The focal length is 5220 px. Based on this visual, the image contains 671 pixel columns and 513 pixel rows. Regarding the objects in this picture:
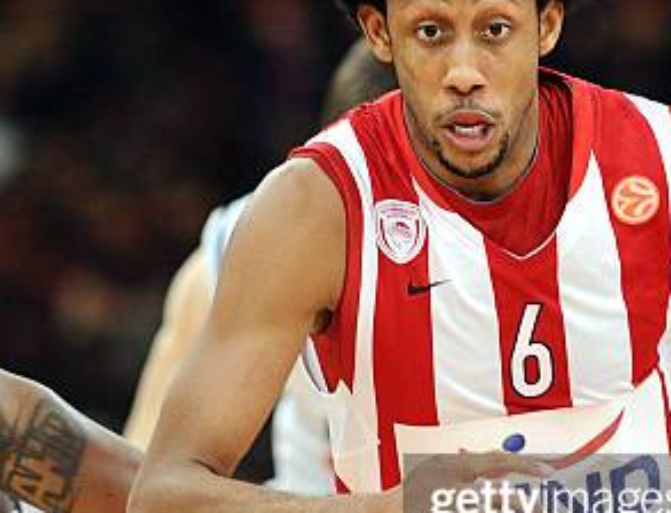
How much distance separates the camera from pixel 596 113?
9433mm

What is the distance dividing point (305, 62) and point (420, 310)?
15458 millimetres

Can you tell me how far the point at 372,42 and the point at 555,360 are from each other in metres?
0.76

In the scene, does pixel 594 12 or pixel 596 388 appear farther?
pixel 594 12

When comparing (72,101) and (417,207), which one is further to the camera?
(72,101)

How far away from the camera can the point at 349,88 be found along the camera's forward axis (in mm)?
12205

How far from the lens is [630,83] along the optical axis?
74.1ft

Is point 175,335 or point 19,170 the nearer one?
point 175,335

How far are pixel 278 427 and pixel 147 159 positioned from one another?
456 inches

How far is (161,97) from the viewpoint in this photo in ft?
82.7

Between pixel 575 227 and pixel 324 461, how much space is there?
3719 millimetres

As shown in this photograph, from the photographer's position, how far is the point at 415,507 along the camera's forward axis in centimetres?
812

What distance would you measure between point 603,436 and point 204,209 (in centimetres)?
1499

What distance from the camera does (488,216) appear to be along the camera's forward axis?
9.18 m

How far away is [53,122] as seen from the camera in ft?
85.5

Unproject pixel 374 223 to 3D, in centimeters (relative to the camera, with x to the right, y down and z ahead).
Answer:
(7, -6, 904)

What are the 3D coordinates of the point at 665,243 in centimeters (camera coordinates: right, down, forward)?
(58, -2, 912)

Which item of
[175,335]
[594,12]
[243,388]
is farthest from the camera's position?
[594,12]

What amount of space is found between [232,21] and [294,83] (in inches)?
53.2

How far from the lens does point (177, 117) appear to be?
24.9 m

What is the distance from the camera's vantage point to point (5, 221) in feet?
81.7

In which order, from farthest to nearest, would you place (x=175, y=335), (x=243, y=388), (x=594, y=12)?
(x=594, y=12) > (x=175, y=335) > (x=243, y=388)

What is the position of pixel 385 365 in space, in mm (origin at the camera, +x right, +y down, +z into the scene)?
(88, 190, 9125)
